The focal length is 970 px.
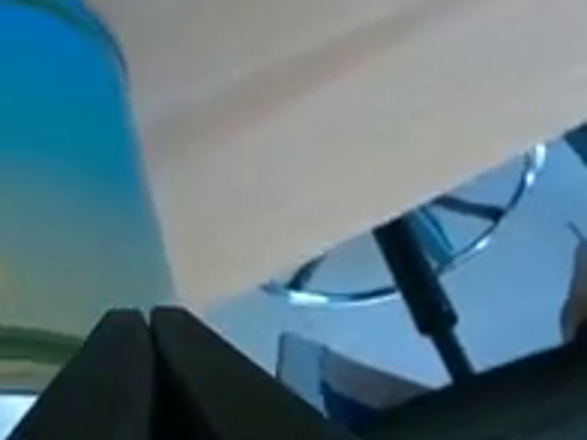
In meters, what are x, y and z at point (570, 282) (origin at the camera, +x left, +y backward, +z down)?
(-0.337, -1.365, 0.078)

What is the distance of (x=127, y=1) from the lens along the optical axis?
0.184 meters

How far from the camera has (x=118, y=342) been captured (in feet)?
0.305

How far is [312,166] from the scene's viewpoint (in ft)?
0.749

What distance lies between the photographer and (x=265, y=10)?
19.5 centimetres

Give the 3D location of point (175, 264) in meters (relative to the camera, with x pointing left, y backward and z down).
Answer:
(0.030, -0.240, 0.011)

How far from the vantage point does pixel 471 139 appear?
235 mm

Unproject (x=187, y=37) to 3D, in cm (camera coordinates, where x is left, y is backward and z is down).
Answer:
(2.1, -19.4, -3.7)

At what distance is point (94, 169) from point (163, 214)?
0.248ft

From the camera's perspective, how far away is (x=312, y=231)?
0.244 m

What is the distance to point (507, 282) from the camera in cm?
154.3

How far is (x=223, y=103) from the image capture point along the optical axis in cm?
20.8

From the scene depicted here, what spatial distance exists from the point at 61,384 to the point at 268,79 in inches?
5.26

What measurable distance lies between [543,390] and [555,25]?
73.2 cm

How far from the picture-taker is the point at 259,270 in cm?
24.9
